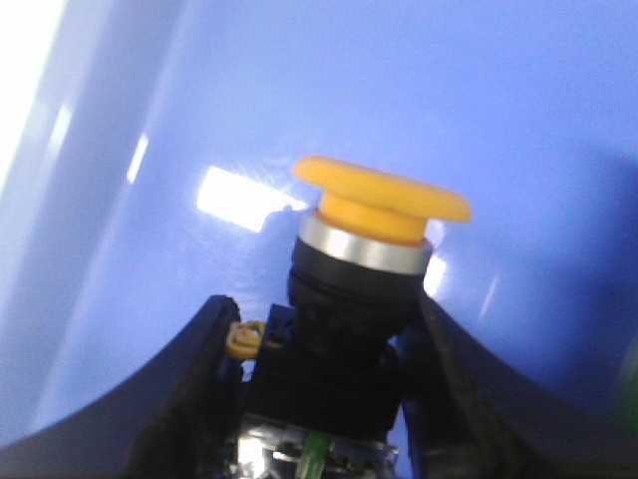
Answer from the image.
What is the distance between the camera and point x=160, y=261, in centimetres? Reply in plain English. The camera is separated from point x=160, y=261 by 17.8 cm.
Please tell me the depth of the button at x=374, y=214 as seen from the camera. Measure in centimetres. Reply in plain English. From the lens, the button at x=374, y=214 is about 10.8 cm away.
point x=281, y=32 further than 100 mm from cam yes
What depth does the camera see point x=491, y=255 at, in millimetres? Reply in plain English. Point x=491, y=255 appears at a camera distance of 176 mm.
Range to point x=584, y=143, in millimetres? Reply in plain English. In camera coordinates, point x=584, y=143 has a depth of 174 mm.
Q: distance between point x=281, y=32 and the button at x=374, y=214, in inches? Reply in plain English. Going straight from point x=281, y=32 to the button at x=374, y=214 covers 3.9 in.
